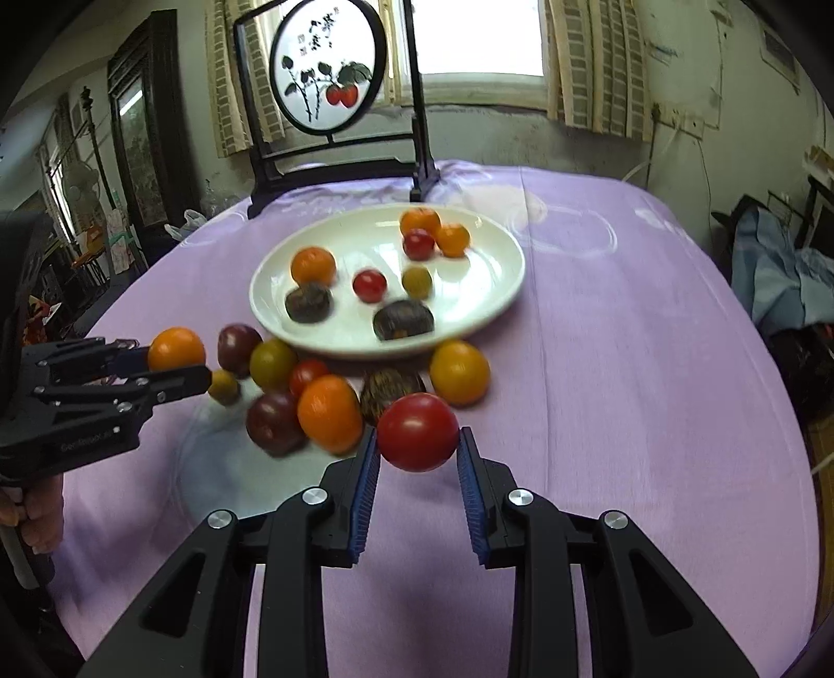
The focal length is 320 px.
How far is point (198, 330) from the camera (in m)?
0.287
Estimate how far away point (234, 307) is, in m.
0.308
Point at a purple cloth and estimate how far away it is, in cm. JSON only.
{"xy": [626, 365], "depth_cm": 20.3}
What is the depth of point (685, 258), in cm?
29.7
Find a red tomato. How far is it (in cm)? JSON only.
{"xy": [417, 431], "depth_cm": 10.8}
